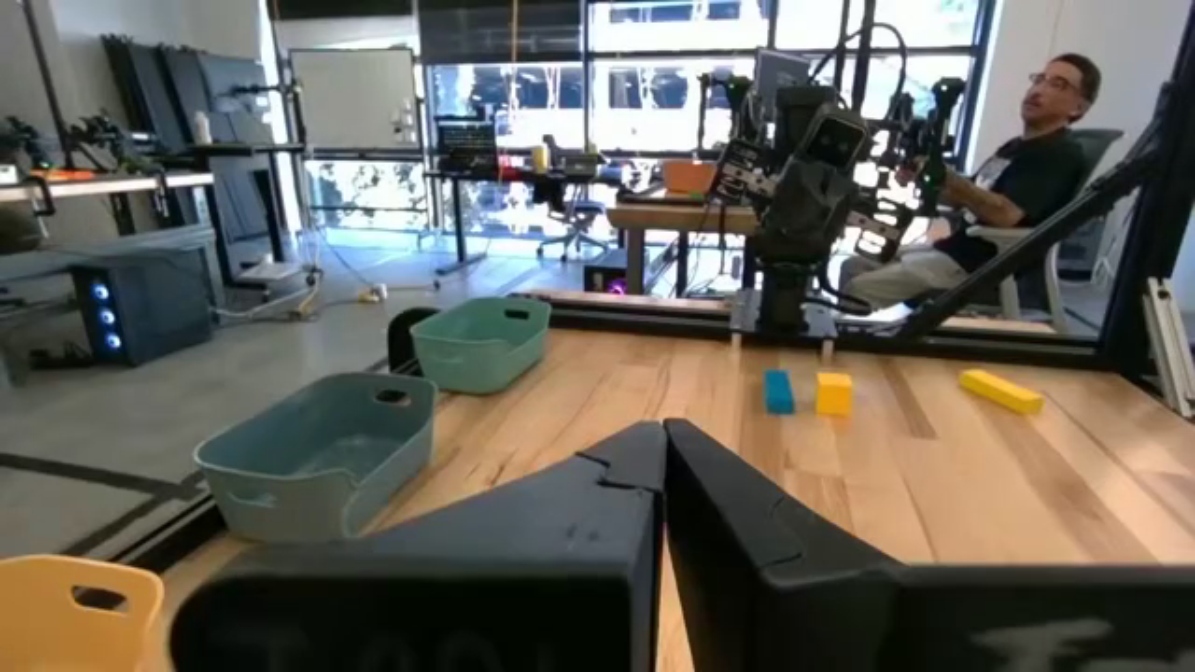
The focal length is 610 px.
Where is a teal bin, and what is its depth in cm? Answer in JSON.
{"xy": [309, 458], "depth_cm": 46.2}
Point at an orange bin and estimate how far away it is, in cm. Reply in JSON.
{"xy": [60, 635], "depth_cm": 27.8}
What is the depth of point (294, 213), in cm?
462.3
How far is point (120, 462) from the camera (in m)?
2.105
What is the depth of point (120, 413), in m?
2.470
